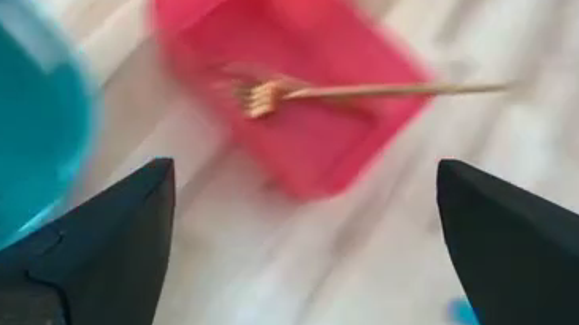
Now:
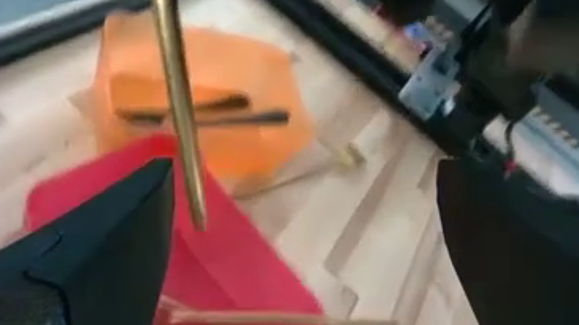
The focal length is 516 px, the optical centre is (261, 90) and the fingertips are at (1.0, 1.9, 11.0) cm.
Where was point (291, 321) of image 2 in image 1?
[401, 92]
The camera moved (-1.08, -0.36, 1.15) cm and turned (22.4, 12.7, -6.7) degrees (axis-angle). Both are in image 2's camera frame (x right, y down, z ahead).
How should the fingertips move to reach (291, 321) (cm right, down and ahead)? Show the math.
Match in image 1: (401, 92)
Lens distortion: small, but there's too little parallax to triangulate reliably
Estimated depth: about 33.6 cm
Right of the camera = (x - centre x) * depth / focal length = (291 - 261) * 33.6 / 516 = 2.0 cm
Down from the camera = (y - centre y) * depth / focal length = (321 - 90) * 33.6 / 516 = 15.0 cm
Offset = (right, down, depth) - fingertips = (2.0, 15.0, 33.6) - (1.0, 1.9, 11.0) = (1.0, 13.1, 22.6) cm
Between the fingers? no
